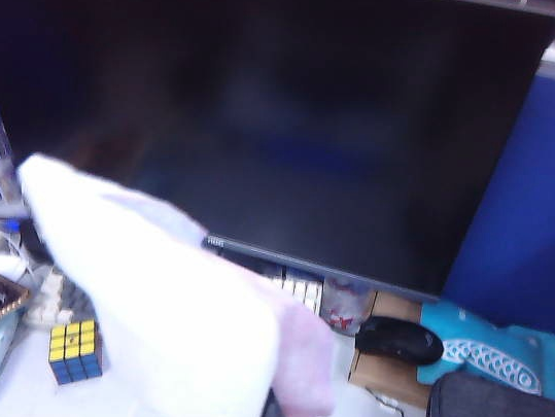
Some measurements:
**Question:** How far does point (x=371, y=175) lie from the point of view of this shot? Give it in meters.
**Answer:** 0.513

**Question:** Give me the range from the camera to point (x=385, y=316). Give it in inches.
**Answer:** 27.9

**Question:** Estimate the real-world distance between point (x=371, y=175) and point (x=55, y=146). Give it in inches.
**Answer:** 17.1

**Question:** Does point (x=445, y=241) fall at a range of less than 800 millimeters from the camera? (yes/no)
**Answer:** yes

